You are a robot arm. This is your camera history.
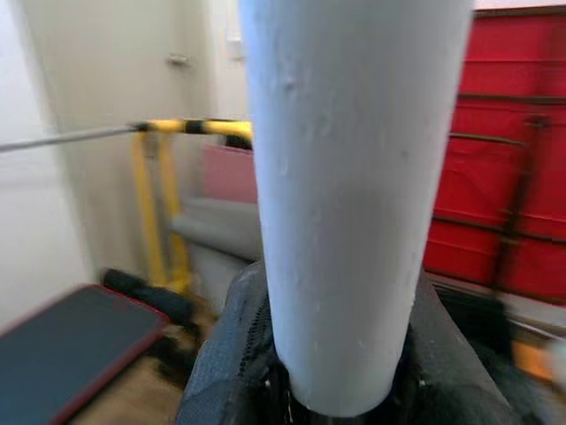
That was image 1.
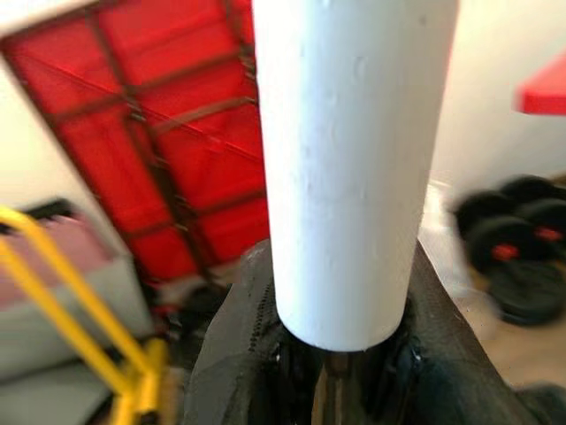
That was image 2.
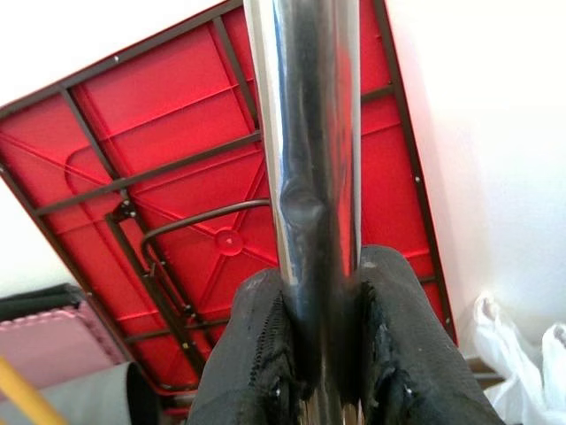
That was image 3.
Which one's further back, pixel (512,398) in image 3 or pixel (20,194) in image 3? Pixel (20,194) in image 3
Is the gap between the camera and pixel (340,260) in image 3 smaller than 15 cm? Yes
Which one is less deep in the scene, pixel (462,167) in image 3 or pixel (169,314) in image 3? Pixel (462,167) in image 3
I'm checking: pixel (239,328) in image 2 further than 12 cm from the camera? No
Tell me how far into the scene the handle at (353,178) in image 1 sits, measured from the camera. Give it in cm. 6.3 cm
